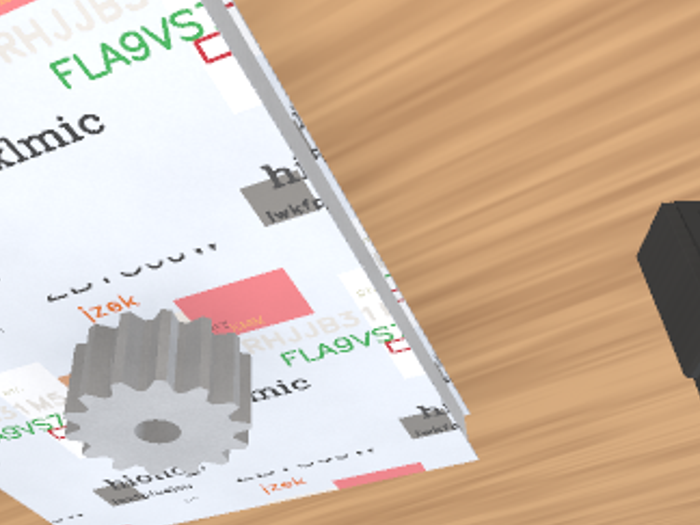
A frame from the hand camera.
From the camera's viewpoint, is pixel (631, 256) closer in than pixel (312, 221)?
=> nope
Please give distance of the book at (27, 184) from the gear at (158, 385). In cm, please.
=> 5.2
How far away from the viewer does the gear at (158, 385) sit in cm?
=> 19.2
